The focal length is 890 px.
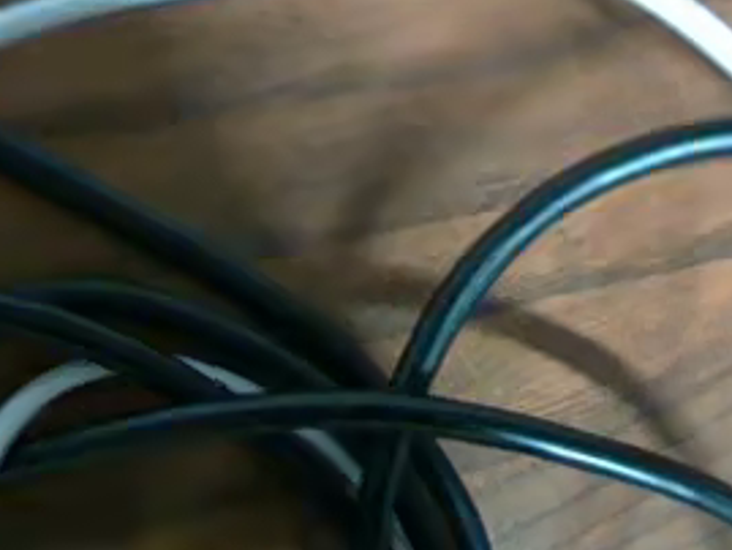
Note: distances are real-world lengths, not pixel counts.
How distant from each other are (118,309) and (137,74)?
0.092ft

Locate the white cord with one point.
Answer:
[689,28]

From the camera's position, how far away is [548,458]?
4.44 inches

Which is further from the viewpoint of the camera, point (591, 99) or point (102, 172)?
point (591, 99)

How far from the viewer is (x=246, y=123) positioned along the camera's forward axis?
113 mm

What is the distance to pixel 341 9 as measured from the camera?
118mm

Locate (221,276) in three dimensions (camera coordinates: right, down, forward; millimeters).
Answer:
(-17, 0, 109)

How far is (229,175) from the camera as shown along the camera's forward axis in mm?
112

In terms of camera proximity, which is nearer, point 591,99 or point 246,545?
point 246,545

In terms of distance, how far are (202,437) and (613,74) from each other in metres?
0.079

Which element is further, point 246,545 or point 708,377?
point 708,377

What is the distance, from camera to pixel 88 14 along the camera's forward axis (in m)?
0.107

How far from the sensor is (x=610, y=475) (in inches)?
4.61

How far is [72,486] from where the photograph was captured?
4.03 inches

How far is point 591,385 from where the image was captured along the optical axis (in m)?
0.128

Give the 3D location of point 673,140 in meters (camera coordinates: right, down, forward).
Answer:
(0.046, -0.020, 0.133)

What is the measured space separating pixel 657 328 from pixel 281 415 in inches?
2.44

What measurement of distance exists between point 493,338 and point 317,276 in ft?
0.088
